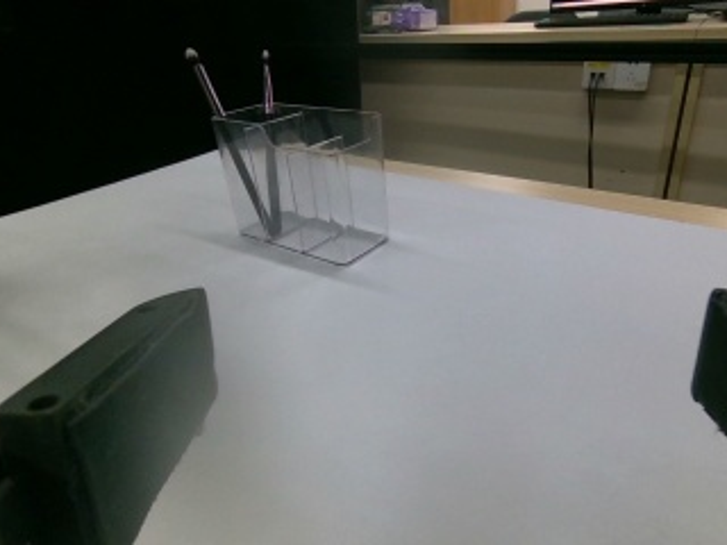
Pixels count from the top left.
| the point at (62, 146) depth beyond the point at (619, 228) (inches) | 19.8 |
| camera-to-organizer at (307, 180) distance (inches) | 13.7 |
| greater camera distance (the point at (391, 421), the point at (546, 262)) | point at (546, 262) |
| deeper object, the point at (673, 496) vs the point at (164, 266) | point at (164, 266) |
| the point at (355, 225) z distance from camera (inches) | 14.4 |
